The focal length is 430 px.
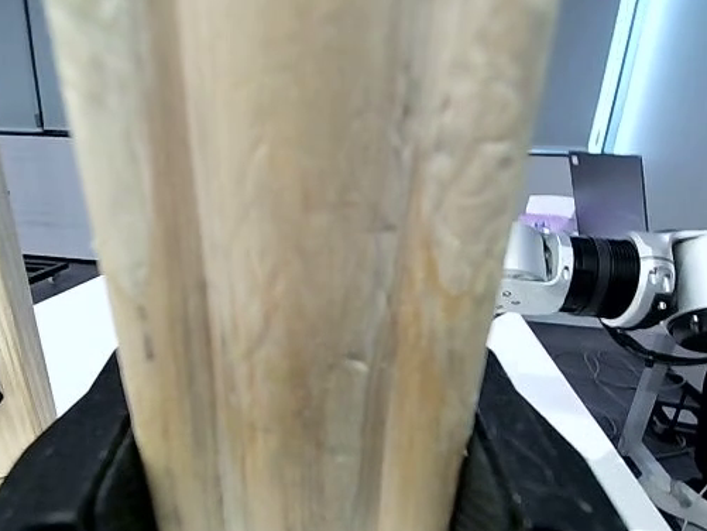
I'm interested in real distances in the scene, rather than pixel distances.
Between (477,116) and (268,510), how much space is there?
62 millimetres

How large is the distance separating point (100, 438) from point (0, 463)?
21.5cm

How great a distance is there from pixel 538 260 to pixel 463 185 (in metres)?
0.28

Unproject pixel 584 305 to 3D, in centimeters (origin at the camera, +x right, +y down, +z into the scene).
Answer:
(16.6, 3.0, 32.5)

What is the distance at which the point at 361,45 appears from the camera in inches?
2.19

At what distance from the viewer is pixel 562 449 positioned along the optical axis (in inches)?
2.47

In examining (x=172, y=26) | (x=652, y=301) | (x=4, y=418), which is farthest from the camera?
(x=652, y=301)

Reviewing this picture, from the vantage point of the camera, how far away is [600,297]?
1.053 ft

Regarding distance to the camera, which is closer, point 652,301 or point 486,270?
point 486,270

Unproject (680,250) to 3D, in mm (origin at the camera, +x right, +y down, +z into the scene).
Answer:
(231, -10, 329)

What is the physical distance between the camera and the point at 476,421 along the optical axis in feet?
0.21

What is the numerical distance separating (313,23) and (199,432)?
0.06 m

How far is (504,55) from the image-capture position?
58 millimetres

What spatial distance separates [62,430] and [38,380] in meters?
0.18

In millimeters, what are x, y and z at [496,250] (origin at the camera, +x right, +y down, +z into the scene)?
(20, -2, 63)

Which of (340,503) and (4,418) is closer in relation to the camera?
(340,503)

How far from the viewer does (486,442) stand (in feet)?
0.20

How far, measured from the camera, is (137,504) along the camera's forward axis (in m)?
0.06

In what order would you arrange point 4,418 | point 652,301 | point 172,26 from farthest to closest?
1. point 652,301
2. point 4,418
3. point 172,26

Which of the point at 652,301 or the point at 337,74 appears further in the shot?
the point at 652,301

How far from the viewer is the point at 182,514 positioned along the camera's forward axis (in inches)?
2.32

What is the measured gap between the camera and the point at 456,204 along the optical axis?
6.1 centimetres
